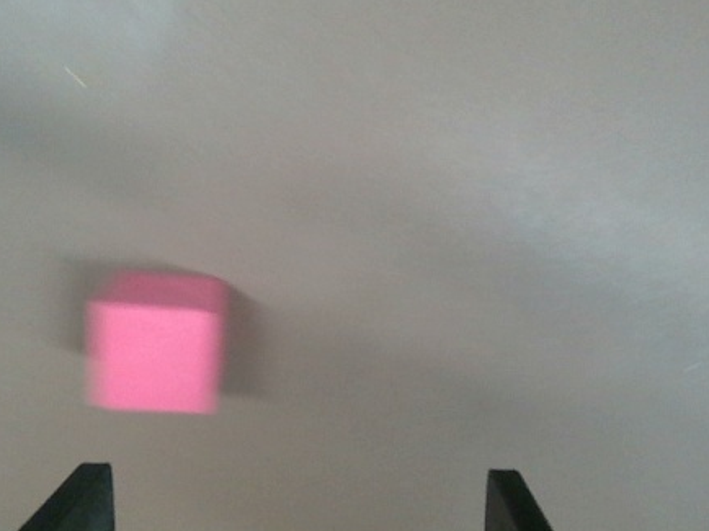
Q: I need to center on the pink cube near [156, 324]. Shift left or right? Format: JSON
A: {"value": "left"}
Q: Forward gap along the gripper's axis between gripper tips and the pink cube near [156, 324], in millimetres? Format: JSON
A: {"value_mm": 168}
